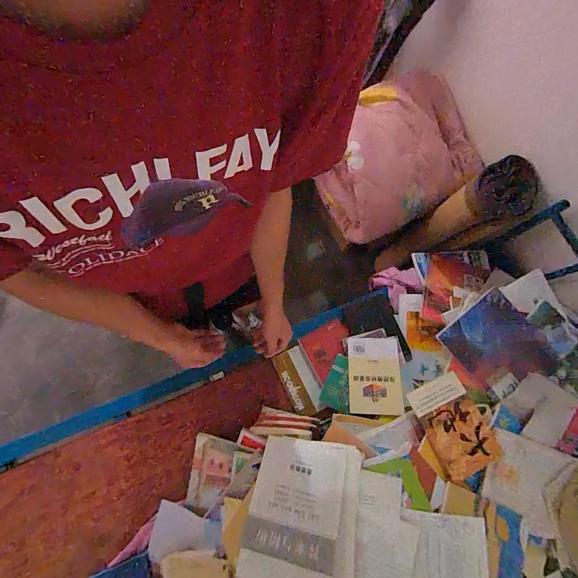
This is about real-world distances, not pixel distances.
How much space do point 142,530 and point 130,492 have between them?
9.3cm

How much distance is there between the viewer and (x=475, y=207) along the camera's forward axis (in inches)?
38.25

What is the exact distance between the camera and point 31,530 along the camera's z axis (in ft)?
2.535

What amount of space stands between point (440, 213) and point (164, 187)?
0.985 metres

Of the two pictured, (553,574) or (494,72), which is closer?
(553,574)

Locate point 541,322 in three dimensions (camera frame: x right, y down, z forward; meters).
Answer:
(0.645, 0.086, 0.774)

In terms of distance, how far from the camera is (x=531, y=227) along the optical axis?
889 millimetres

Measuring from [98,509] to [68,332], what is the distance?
46.2 cm

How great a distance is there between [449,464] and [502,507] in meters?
0.156

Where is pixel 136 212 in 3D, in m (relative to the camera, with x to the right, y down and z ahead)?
(-0.136, -0.069, 0.270)

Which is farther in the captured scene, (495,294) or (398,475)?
(495,294)

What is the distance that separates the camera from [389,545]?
58.2cm

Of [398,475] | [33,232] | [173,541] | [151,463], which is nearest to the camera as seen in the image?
[33,232]

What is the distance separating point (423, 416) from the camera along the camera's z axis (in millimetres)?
706

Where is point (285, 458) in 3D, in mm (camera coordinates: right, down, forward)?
(-8, 392, 698)

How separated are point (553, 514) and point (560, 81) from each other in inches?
41.08

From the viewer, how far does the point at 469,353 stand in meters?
0.759

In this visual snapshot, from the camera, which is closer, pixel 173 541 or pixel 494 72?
pixel 173 541

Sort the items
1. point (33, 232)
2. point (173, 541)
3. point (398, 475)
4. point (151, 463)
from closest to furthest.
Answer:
point (33, 232) < point (398, 475) < point (173, 541) < point (151, 463)

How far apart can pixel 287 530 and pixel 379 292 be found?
0.678m

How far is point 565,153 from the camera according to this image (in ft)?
2.570

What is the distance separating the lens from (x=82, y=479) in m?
0.808

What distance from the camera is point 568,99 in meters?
0.743
